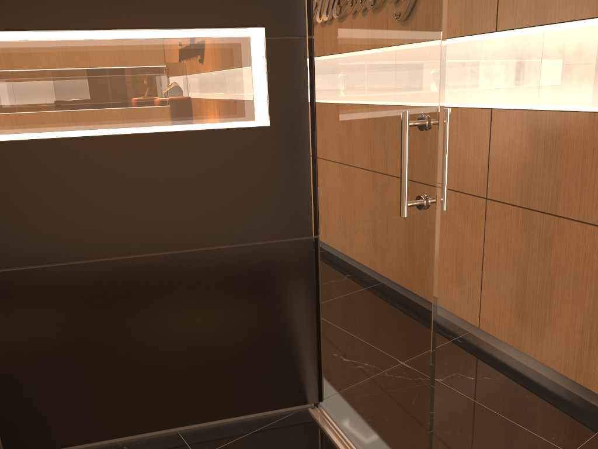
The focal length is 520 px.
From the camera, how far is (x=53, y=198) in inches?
82.6

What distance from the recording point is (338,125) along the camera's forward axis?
203 centimetres

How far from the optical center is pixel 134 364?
235cm

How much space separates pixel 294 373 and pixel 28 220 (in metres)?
1.39

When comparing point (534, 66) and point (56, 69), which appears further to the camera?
point (534, 66)

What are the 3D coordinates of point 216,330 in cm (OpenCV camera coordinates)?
(-38, 49, 241)

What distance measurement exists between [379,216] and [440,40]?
2.10 ft

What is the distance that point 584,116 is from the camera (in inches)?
93.9

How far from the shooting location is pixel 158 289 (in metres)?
2.29

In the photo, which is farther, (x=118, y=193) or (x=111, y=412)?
(x=111, y=412)

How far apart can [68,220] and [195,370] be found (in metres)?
0.90

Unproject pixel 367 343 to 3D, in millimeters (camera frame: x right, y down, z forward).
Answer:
(272, 475, 2068)

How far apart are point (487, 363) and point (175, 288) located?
188cm

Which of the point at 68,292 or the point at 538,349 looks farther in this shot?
the point at 538,349

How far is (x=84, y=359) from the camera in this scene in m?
2.29

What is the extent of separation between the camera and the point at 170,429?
8.33 feet

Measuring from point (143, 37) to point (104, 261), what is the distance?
0.93 m

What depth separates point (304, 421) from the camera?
2.58 m

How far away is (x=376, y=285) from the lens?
76.1 inches

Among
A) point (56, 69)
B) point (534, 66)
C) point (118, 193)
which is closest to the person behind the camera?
point (56, 69)

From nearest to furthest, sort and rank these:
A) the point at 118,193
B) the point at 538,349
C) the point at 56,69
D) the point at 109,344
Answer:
the point at 56,69 → the point at 118,193 → the point at 109,344 → the point at 538,349

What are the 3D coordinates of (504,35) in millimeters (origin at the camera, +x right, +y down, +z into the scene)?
(1091, -1001, 2745)

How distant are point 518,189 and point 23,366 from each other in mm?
2573
